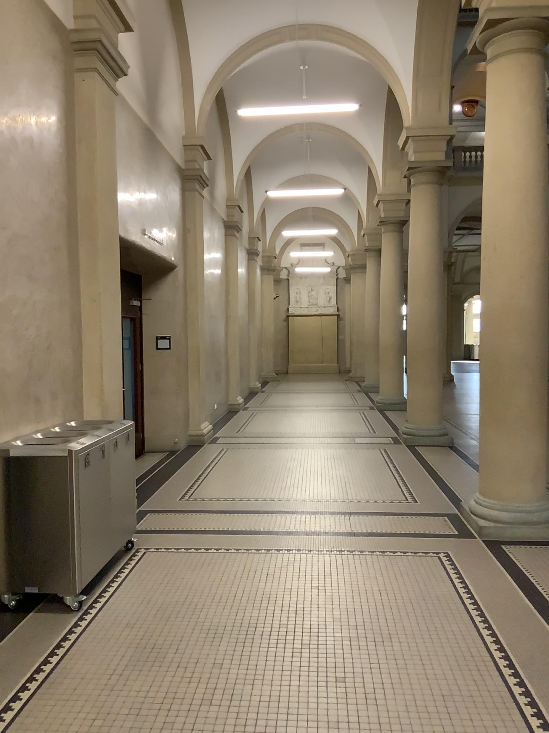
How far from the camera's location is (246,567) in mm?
4316

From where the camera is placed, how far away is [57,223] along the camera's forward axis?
4.87 meters

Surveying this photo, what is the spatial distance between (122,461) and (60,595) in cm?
98

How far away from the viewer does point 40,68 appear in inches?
173

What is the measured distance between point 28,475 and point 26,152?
219 centimetres

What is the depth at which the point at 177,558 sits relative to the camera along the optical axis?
4.49 metres

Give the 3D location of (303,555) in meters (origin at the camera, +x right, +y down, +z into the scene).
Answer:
(0.22, 1.46, 4.52)

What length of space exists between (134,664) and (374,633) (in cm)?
129

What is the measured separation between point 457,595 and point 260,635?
4.26 feet

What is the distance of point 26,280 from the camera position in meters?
4.24

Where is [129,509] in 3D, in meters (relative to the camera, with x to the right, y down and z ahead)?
(-1.07, 1.12, 4.51)

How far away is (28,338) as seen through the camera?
4.29 meters

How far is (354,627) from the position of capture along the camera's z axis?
3.42 m

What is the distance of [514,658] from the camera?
10.1ft

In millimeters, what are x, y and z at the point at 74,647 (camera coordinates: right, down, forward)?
(-1064, 1541, 3252)

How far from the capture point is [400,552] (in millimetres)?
4527
